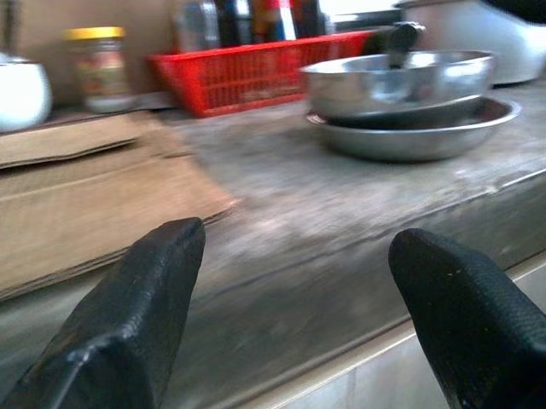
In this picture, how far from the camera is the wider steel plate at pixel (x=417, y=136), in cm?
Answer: roughly 22.7 centimetres
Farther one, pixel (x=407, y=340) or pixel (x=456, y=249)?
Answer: pixel (x=407, y=340)
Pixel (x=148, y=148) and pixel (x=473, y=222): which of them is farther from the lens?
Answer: pixel (x=148, y=148)
